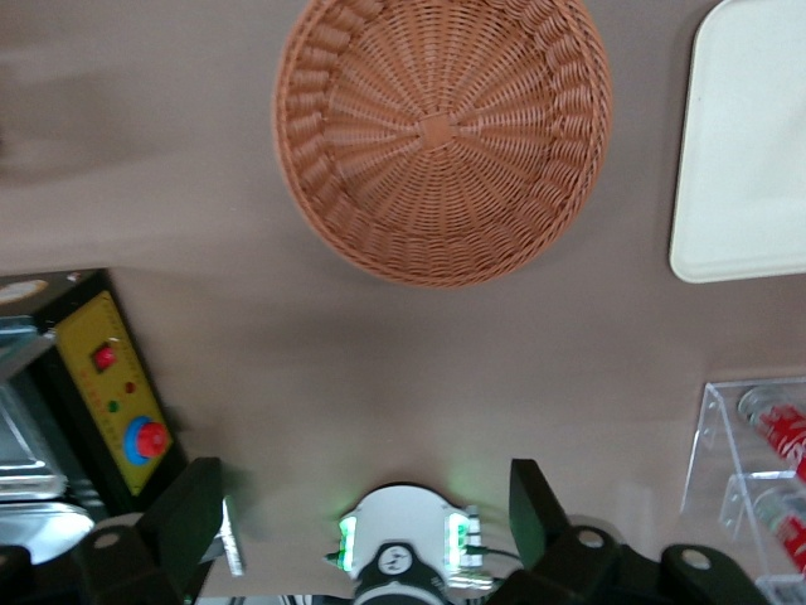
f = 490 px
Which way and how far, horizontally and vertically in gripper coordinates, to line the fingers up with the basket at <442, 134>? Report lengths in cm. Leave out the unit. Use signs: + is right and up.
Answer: (4.8, 16.6)
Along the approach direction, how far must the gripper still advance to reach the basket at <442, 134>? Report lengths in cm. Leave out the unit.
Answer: 33.1
